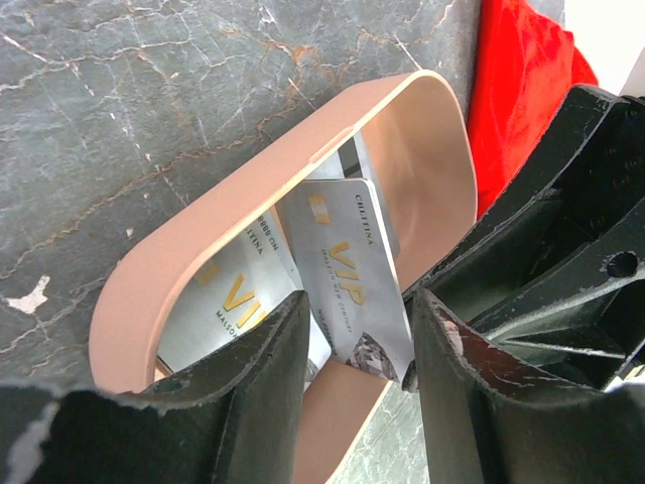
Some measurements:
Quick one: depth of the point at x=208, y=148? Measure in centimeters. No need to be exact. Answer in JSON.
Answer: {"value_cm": 16}
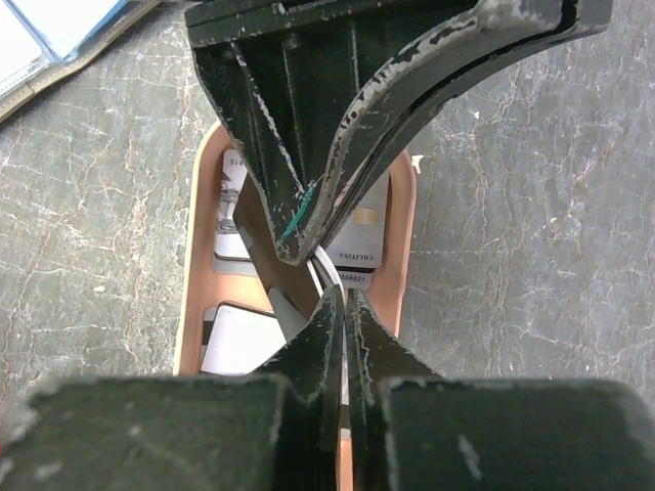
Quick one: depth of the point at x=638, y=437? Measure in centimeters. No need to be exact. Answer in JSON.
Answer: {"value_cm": 3}
